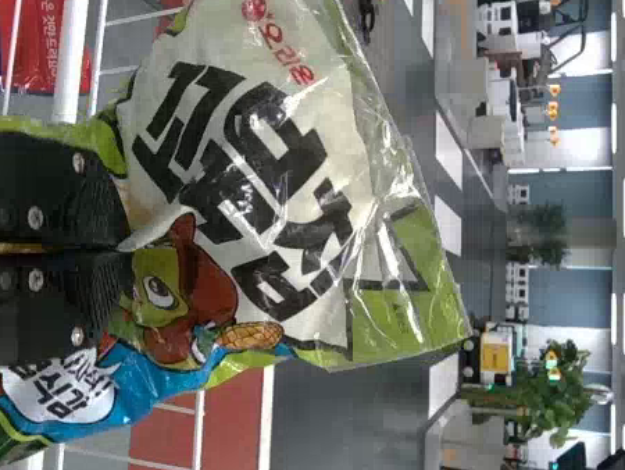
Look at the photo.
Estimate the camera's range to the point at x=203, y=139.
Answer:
Around 16.6 cm
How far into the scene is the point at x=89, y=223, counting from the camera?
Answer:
Around 14.7 cm
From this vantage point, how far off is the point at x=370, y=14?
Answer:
Around 128.8 cm
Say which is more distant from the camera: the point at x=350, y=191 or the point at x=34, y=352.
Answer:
The point at x=350, y=191
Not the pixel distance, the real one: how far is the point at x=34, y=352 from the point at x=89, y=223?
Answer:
Around 3.9 cm
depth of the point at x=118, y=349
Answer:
Around 17.0 cm
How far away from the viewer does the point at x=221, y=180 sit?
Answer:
Around 16.3 cm
